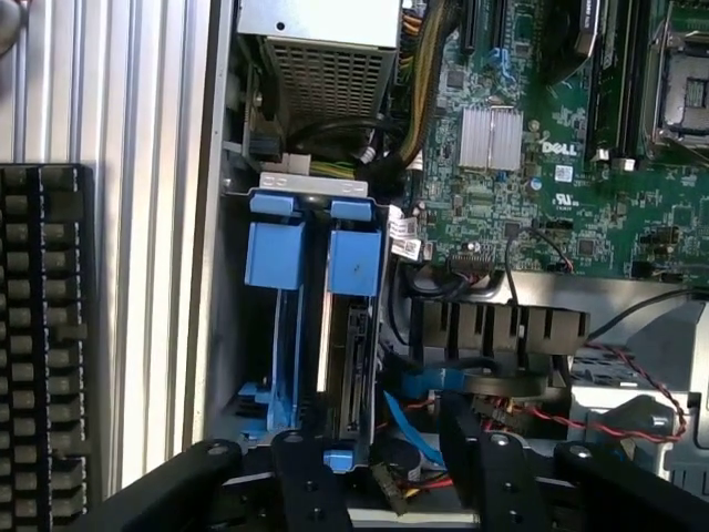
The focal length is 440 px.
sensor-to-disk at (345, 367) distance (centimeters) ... 19.1
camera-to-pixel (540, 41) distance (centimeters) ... 31.7
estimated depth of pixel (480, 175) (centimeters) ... 32.1
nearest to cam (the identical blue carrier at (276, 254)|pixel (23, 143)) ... identical blue carrier at (276, 254)
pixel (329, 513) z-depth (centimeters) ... 7.4
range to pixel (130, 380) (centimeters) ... 34.3
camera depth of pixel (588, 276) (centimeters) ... 33.0
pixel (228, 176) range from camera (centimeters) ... 18.3
